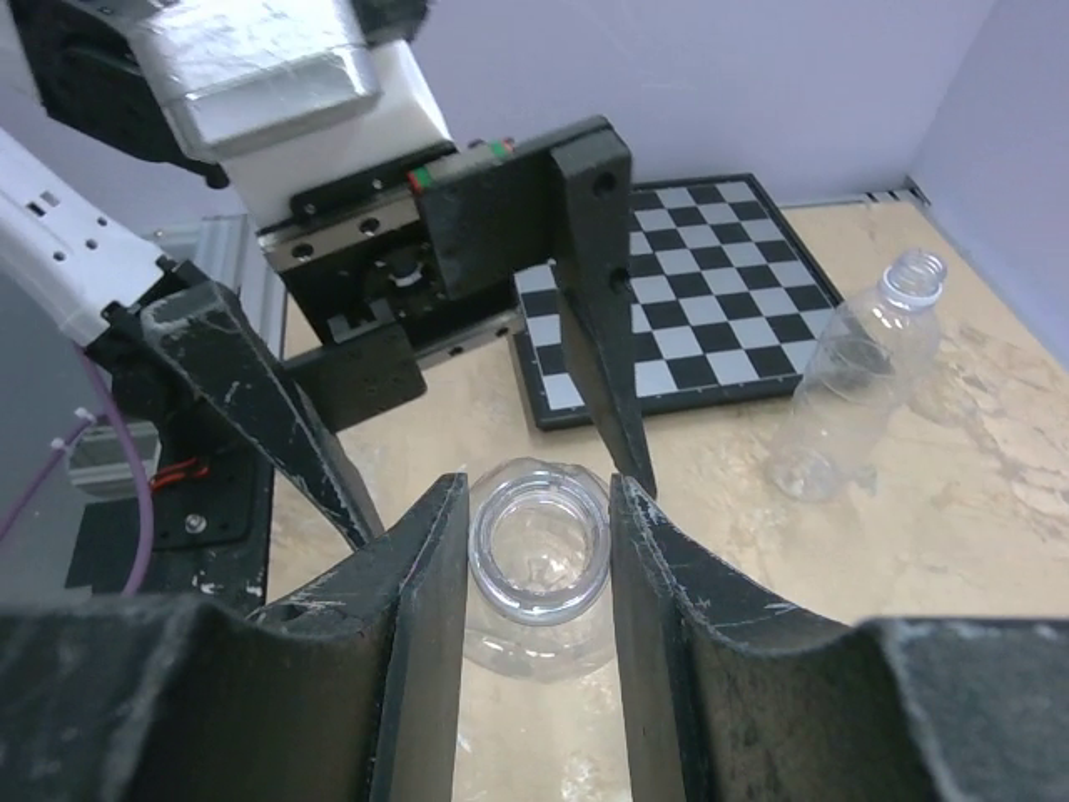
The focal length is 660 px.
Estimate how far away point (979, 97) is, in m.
0.699
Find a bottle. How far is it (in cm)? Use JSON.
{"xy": [877, 346], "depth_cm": 38.4}
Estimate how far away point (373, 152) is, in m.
0.176
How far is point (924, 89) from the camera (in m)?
0.731
